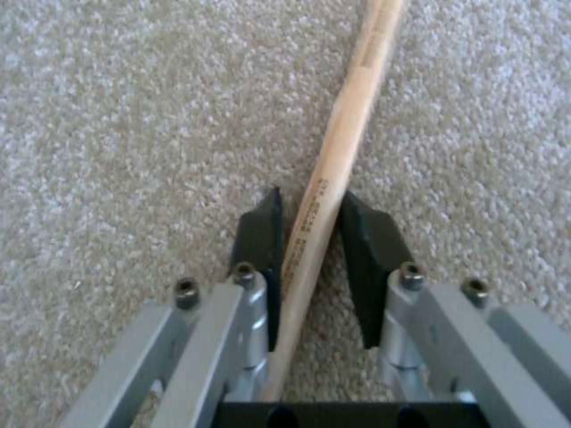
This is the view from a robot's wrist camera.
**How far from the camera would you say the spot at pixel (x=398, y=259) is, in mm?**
~87 millimeters

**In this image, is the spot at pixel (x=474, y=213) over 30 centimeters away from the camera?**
No

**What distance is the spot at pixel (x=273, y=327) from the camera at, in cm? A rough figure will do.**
~9 centimeters

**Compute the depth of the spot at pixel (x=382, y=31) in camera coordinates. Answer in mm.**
~150 millimeters

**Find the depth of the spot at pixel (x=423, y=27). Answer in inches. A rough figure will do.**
~7 inches

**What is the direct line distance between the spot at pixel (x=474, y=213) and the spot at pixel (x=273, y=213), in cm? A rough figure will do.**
~10 centimeters

